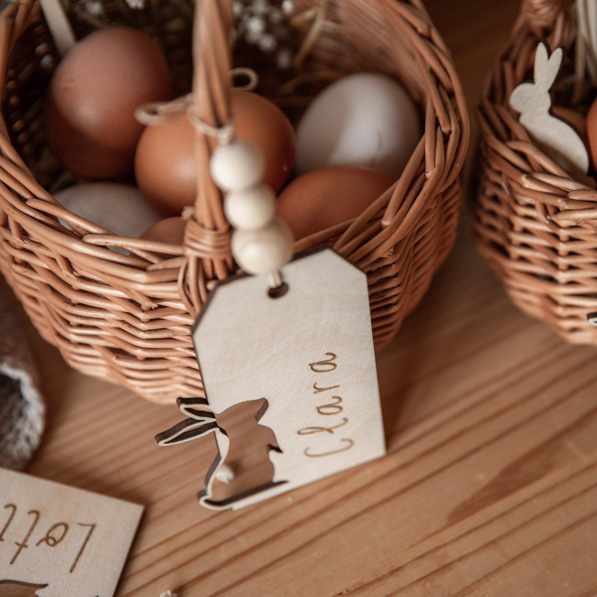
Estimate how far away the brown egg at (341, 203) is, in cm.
48.0
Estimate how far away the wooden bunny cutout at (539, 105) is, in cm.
48.6
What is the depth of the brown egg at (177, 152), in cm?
49.9
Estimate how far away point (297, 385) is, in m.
0.459
